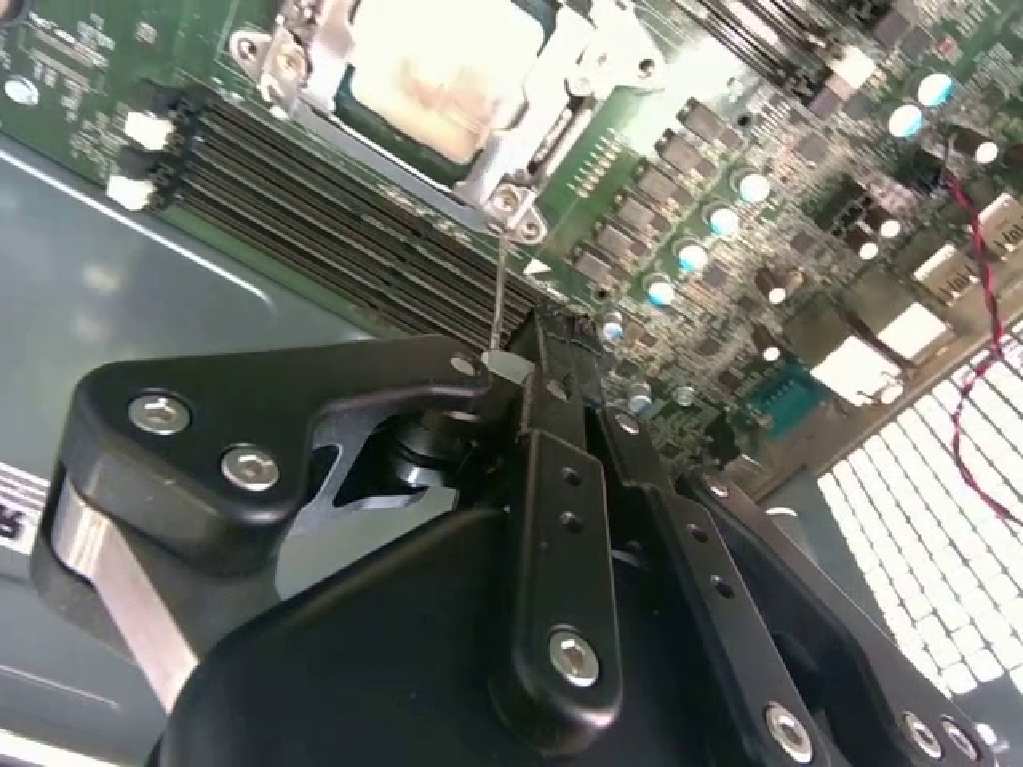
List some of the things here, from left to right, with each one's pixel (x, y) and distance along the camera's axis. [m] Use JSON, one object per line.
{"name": "black memory slot", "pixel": [243, 176], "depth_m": 0.191}
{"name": "silver capacitor", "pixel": [613, 323], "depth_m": 0.208}
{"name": "silver capacitor", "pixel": [638, 393], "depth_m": 0.225}
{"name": "silver capacitor", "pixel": [684, 397], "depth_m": 0.230}
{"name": "green motherboard", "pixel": [777, 160], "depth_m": 0.184}
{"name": "red wire", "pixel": [995, 355], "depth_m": 0.170}

